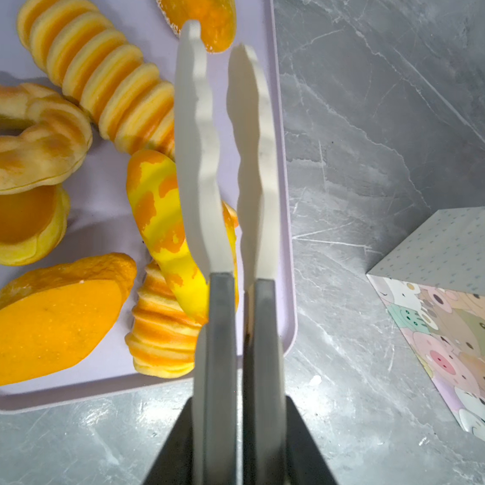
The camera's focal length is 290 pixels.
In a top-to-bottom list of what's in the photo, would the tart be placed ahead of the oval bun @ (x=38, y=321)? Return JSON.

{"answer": "yes"}

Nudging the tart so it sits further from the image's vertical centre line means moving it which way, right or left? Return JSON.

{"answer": "left"}

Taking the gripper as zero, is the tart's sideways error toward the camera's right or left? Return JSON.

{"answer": "left"}

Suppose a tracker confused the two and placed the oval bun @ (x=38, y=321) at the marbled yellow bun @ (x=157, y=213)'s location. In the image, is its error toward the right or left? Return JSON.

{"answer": "right"}

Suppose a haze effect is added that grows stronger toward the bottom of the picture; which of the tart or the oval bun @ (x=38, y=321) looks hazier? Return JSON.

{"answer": "the oval bun"}

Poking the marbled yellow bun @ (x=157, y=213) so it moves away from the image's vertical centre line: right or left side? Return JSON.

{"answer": "right"}

